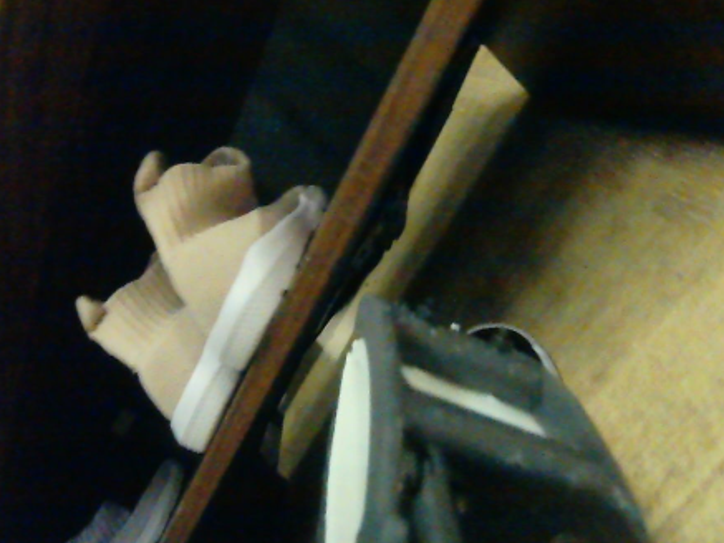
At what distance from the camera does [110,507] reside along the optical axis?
0.366 meters

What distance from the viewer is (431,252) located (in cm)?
39.1

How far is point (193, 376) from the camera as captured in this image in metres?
0.200

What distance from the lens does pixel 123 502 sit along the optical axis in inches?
14.81

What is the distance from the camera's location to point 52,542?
0.366m
